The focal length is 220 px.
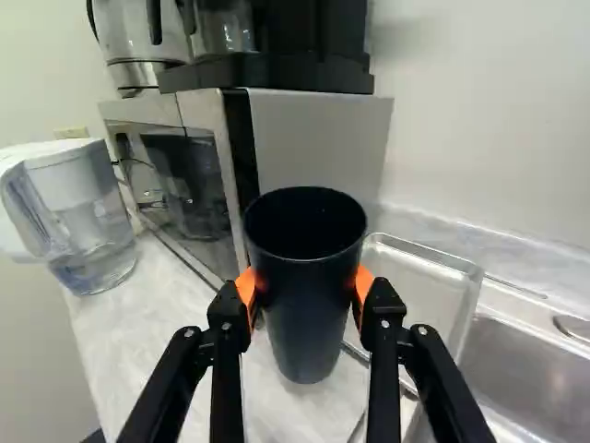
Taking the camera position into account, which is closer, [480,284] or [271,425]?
[271,425]

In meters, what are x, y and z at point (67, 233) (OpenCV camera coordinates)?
(-0.379, 0.005, 0.346)

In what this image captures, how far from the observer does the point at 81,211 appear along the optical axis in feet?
1.157

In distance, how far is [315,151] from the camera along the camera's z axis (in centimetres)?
29.4

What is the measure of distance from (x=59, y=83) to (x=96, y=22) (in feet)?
0.827

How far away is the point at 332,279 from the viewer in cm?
12.0

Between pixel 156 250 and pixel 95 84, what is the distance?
44.6 cm

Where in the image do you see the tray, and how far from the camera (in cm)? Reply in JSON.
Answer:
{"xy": [426, 281], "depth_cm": 44.0}

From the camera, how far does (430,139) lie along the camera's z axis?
1.517ft

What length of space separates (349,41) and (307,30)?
3.11 inches

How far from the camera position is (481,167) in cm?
42.3

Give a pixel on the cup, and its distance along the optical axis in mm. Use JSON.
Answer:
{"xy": [308, 329], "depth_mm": 146}

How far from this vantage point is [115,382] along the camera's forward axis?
0.282m

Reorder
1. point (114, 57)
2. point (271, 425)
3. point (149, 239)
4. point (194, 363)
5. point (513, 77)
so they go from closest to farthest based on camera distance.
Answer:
point (194, 363) < point (271, 425) < point (513, 77) < point (114, 57) < point (149, 239)

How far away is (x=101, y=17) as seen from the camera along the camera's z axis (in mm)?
348

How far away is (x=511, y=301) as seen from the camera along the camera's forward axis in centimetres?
39.3

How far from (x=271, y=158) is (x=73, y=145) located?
34.9 cm

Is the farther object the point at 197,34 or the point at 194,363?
the point at 197,34

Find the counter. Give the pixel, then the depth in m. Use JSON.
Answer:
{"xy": [138, 332], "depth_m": 0.346}

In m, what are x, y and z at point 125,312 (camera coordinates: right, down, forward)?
(-0.311, 0.143, 0.381)
